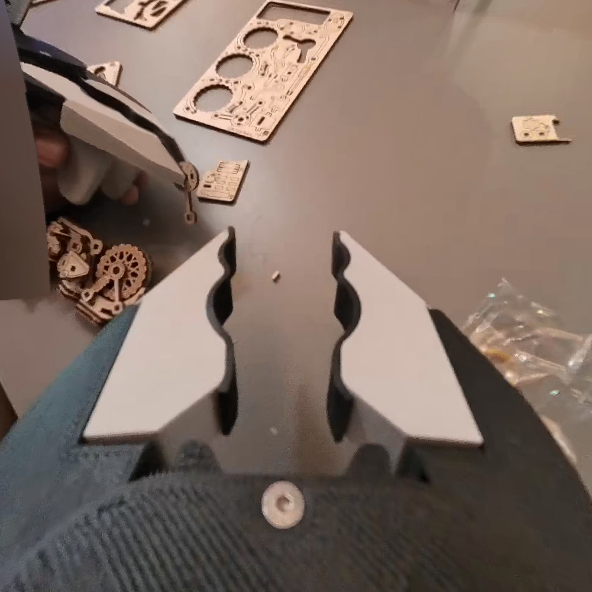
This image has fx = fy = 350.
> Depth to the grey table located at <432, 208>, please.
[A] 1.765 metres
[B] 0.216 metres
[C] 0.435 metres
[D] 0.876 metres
B
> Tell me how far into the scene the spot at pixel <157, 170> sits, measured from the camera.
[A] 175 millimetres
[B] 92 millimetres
A
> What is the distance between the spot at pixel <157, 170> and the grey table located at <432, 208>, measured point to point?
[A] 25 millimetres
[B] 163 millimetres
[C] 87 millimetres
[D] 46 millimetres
B
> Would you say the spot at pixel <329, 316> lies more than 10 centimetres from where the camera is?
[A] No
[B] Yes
B
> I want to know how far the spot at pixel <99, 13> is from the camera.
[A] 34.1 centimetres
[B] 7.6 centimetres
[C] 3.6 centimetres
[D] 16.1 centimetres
A
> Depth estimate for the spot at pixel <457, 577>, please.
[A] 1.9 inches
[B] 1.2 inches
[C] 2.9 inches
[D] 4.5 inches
A
